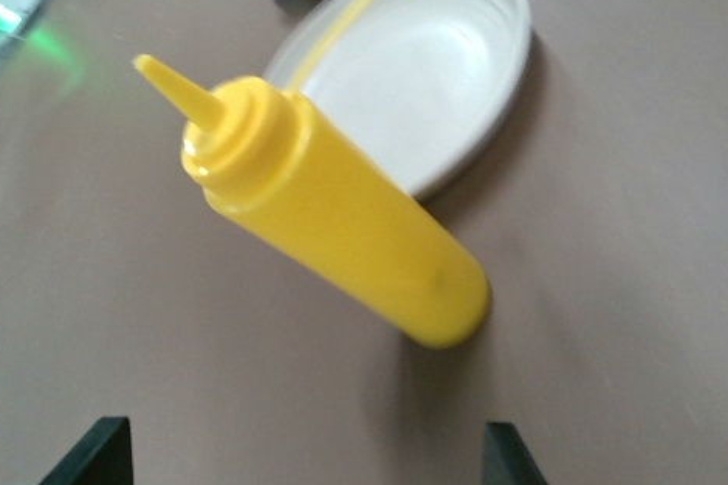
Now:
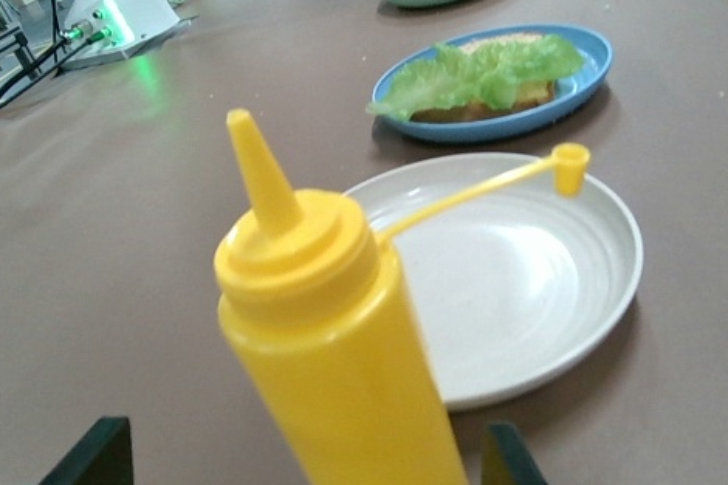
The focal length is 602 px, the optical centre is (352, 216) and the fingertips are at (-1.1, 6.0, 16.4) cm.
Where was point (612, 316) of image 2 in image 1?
[519, 62]
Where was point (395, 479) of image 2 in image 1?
[387, 251]
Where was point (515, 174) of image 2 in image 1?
out of view
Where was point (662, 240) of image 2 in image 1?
out of view
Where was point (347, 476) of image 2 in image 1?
[353, 265]
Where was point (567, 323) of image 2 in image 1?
[489, 83]
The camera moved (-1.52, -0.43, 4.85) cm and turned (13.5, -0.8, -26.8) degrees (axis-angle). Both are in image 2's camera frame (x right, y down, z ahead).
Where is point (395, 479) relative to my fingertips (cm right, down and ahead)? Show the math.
Match in image 1: (387, 251)
Lens distortion: small
Corrected for the turn = (387, 251) rotated by (-13.5, 0.8, 26.8) degrees = (343, 408)
Shift in y = 408 - 479 = -71 px
Pixels from centre = 408 - 216 = 192 px
Depth = (focal length * move down - pixels from centre * move ahead) / shift = (602 * (-0.43) - 192 * 4.85) / (-71) = (-258.86 - 931.2) / (-71) = -1190.06 / (-71) = 16.8 cm
Right of the camera = (x - centre x) * depth / focal length = (395 - 352) * 16.8 / 602 = 1.2 cm
Down from the camera = (y - centre y) * depth / focal length = (479 - 216) * 16.8 / 602 = 7.3 cm
From the fingertips = (right, down, depth) - fingertips = (1.2, 7.3, 16.8) - (-1.1, 6.0, 16.4) = (2.3, 1.3, 0.4) cm
If I closed now, would that point be between the fingertips? maybe
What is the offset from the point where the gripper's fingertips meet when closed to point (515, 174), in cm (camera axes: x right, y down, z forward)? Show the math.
Match in image 1: out of view, so can't triangulate
Depth ~ 19.5 cm
Right of the camera = (x - centre x) * depth / focal length = (515 - 352) * 19.5 / 602 = 5.3 cm
Down from the camera = (y - centre y) * depth / focal length = (174 - 216) * 19.5 / 602 = -1.4 cm
From the fingertips = (right, down, depth) - fingertips = (5.3, -1.4, 19.5) - (-1.1, 6.0, 16.4) = (6.4, -7.4, 3.1) cm
If I closed now, would that point be between the fingertips? no
